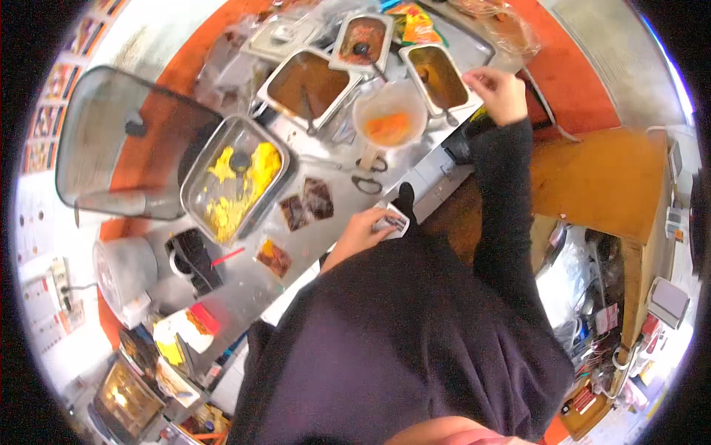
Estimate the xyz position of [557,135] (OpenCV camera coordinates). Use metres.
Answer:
(0.772, -0.348, 0.595)

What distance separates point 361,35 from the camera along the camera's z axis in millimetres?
397

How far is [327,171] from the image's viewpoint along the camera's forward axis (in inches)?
20.52

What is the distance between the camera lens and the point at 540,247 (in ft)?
1.867

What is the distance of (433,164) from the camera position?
134.7 centimetres

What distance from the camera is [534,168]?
2.059 feet

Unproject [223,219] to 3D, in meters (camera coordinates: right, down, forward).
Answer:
(-0.365, -0.011, 0.517)

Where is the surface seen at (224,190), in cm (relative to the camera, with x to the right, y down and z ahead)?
(-36.9, -8.8, 52.0)

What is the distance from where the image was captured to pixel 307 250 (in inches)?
21.57

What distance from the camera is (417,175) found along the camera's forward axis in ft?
4.405

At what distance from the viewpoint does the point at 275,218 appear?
1.740ft

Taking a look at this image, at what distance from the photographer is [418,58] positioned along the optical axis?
1.425ft

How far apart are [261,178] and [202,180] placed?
20.7 centimetres
